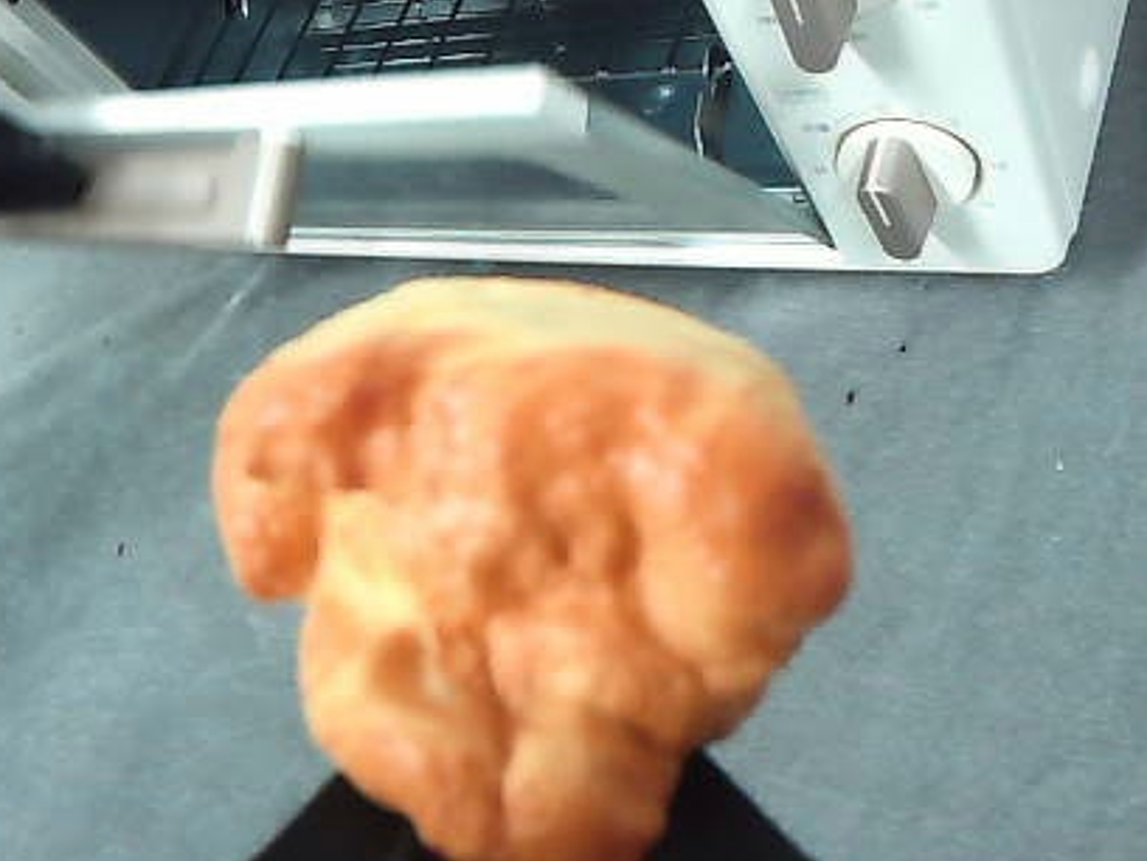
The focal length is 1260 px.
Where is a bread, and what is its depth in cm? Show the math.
Location: (546, 507)
Edges: (255, 373), (739, 721)
Apparent span = sqrt((739 - 255)^2 + (721 - 373)^2) = 596 px
Actual span ≈ 4.2 cm
Distance = focal length * actual span / apparent span = 1260 * 4.2 / 596 = 8.9 cm
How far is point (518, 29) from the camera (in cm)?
51.0
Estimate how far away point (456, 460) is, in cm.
8.4
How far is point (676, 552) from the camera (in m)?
0.083
